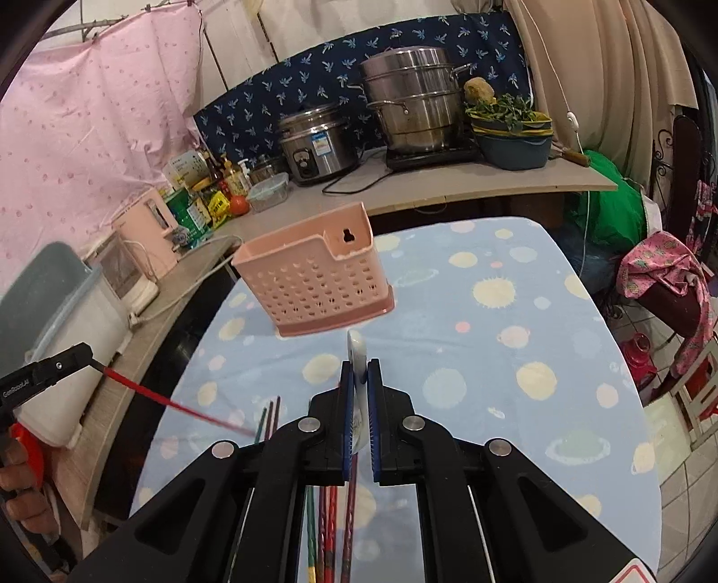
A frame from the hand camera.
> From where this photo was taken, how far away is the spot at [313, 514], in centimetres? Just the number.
21.3
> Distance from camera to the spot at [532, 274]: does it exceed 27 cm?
yes
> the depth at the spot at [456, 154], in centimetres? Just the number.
67.0
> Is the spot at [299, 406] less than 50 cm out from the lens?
yes
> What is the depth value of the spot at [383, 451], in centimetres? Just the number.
6.4
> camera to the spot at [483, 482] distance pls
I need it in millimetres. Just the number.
54
